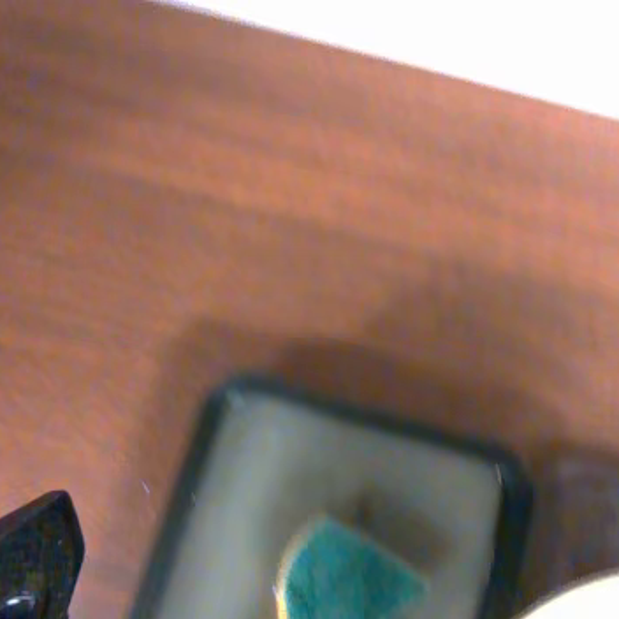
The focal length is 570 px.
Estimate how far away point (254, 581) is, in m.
0.320
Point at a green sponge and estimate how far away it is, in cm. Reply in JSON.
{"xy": [350, 588], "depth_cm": 29.8}
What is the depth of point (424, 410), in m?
0.361
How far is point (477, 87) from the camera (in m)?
0.437
